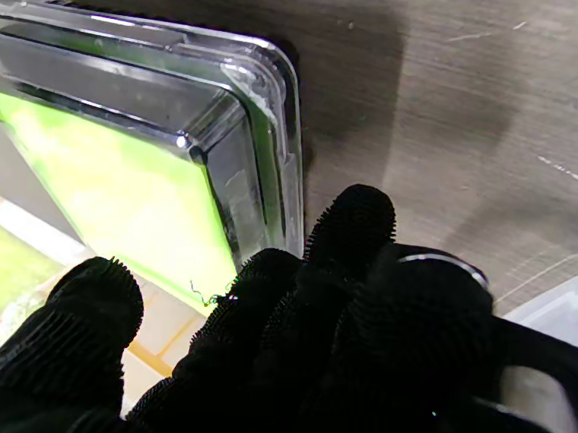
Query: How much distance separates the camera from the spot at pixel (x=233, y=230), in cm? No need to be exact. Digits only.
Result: 15
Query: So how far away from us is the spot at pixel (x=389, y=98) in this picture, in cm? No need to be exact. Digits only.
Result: 14
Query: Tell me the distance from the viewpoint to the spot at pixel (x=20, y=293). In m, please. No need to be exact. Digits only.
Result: 0.40
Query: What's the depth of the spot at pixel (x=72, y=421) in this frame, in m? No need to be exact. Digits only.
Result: 0.07
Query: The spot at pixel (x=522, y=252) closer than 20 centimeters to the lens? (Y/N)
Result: Y
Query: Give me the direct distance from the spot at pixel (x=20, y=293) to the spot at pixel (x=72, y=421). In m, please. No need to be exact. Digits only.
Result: 0.40
